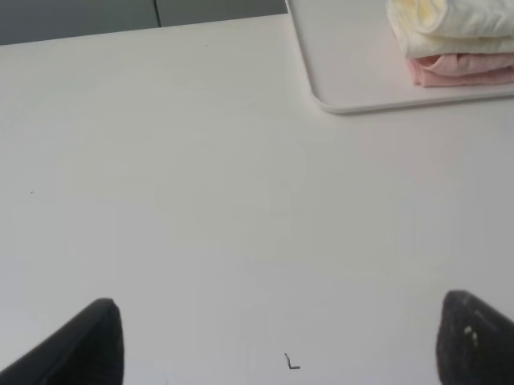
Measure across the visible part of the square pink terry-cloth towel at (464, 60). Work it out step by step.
True span: about 2.3 cm
Edge pixels: (464, 53), (464, 74)
Span in pixels = 74 - 53 = 21 px
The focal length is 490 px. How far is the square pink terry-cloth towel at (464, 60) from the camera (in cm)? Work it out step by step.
Distance from the camera = focal length * true span / span in pixels = 490 * 2.3 / 21 = 53.7 cm
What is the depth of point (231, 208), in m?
0.443
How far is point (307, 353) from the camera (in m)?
0.363
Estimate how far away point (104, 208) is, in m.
0.440
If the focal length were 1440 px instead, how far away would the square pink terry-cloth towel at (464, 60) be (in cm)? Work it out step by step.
Distance from the camera = focal length * true span / span in pixels = 1440 * 2.3 / 21 = 157.7 cm
